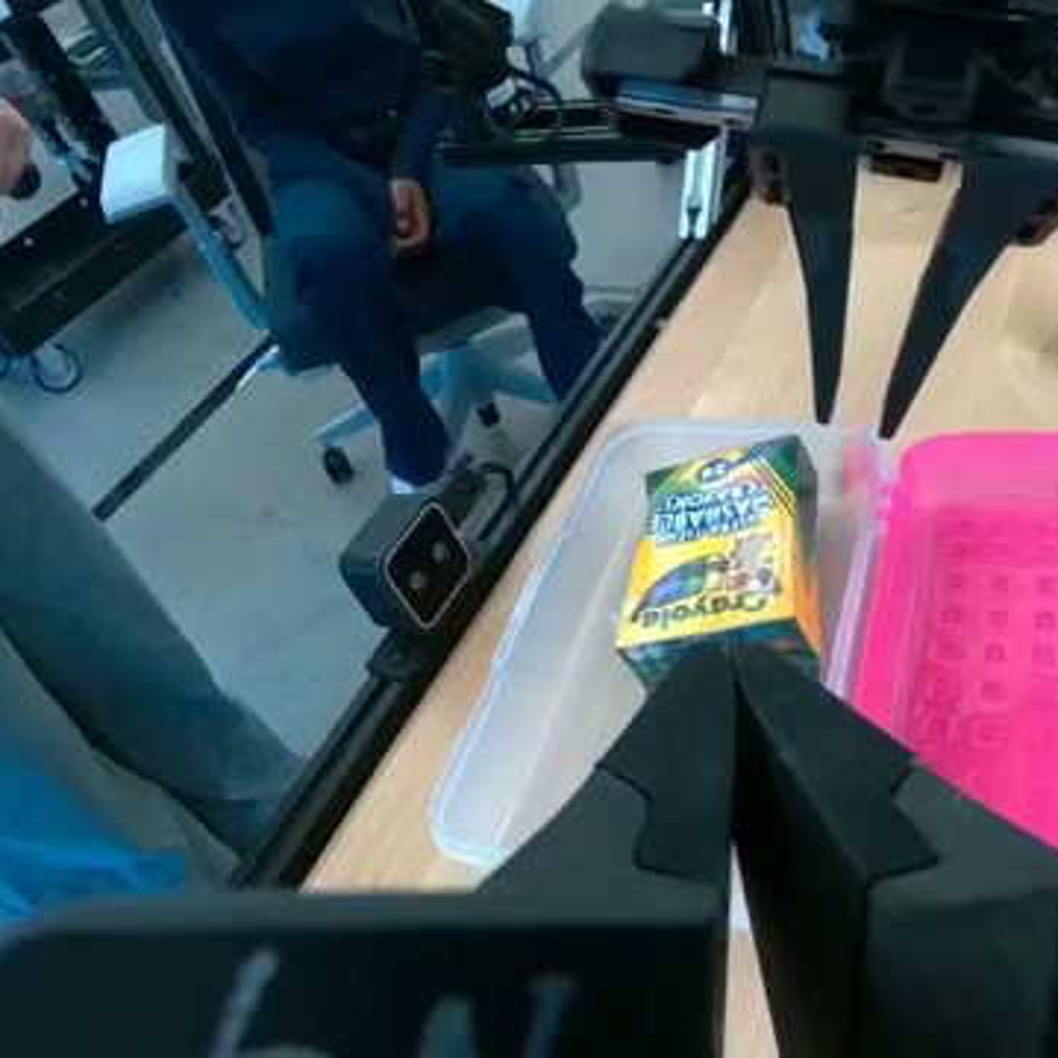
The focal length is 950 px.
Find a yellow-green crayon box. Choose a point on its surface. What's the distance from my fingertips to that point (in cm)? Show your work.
Where the fingertips would meet: at (739, 690), depth ≈ 10.9 cm
Yellow-green crayon box: at (724, 553), depth ≈ 36.6 cm
Ahead = object depth - fingertip depth = 36.6 - 10.9 = 25.7 cm
Right of the fingertips ≈ 1.9 cm
Down from the fingertips ≈ -0.9 cm
Total distance = √(ahead² + right² + down²) = √(25.7² + 1.9² + (-0.9)²) = 25.8 cm
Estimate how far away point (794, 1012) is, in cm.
8.1
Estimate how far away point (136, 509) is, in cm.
200.4
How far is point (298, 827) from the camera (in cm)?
37.3
